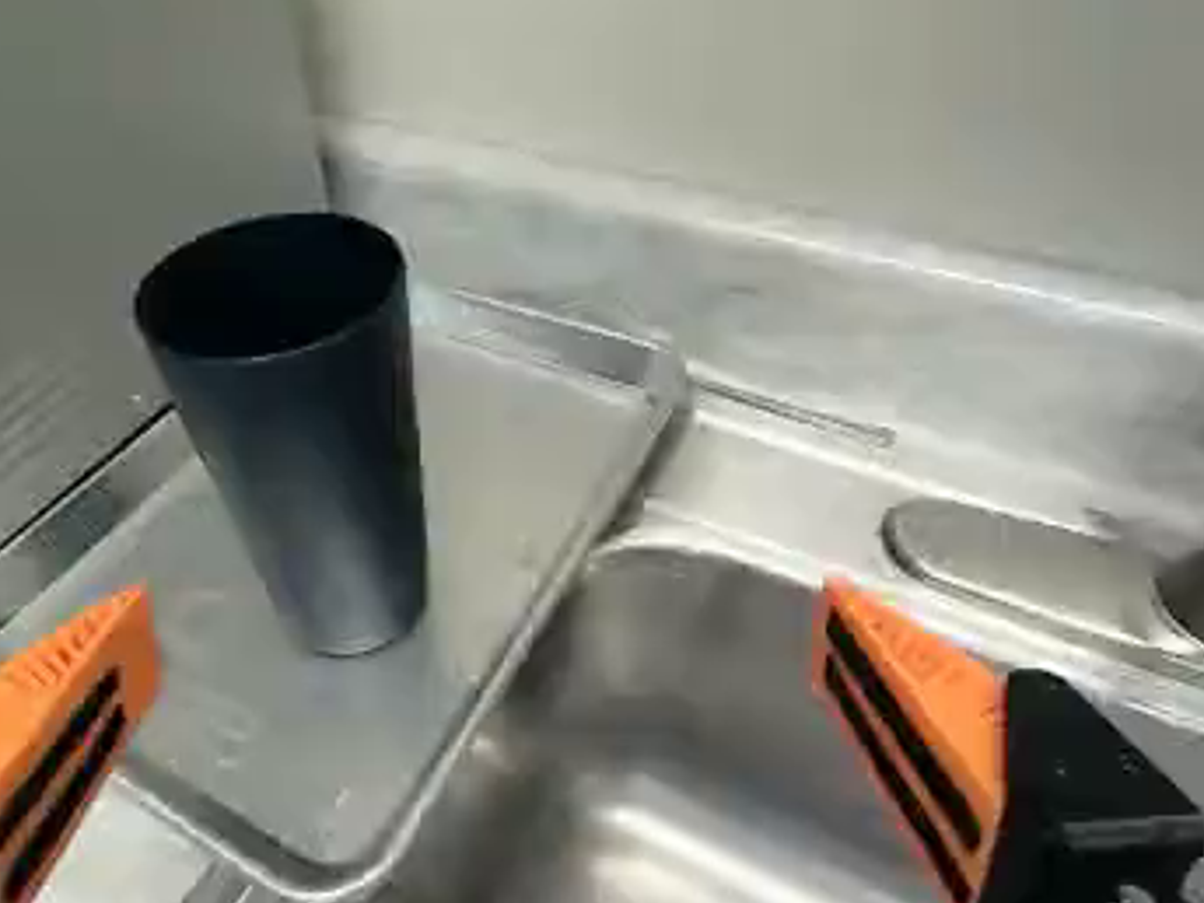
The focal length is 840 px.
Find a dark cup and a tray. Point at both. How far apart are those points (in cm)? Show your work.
Dark cup: pixel (274, 320), depth ~ 32.3 cm
Tray: pixel (302, 764), depth ~ 32.5 cm
Gap across the image ~ 17.1 cm
Depth gap = 32.5 - 32.3 = 0.2 cm
Distance = sqrt(gap across the image**2 + depth gap**2) = sqrt(17.1**2 + 0.2**2) = 17.1 cm
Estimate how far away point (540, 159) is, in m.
0.49
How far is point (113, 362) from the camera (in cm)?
40.5
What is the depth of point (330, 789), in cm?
31.7
